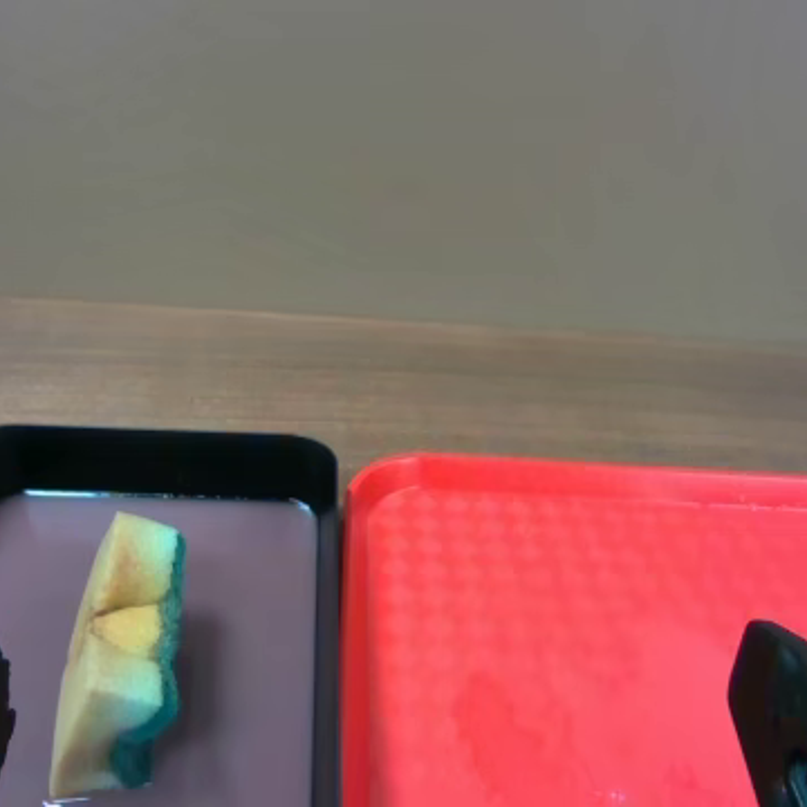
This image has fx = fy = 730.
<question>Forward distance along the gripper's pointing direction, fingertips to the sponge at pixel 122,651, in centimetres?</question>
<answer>11.7cm from the fingertips.</answer>
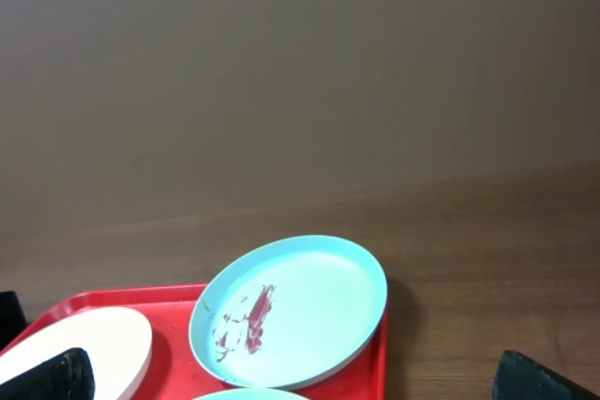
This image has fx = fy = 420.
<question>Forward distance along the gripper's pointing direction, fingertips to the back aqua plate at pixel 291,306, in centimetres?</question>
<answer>25.0cm from the fingertips.</answer>
